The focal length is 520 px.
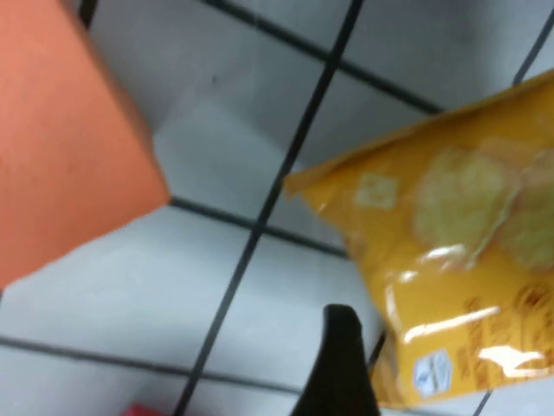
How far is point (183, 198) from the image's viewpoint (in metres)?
0.131

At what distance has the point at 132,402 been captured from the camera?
0.475 ft

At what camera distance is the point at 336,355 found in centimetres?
8.9

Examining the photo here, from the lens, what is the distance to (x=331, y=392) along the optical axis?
0.078m

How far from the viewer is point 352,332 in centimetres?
9.7

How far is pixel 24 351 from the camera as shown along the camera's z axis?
13.1cm

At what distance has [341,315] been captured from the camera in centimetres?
10.6
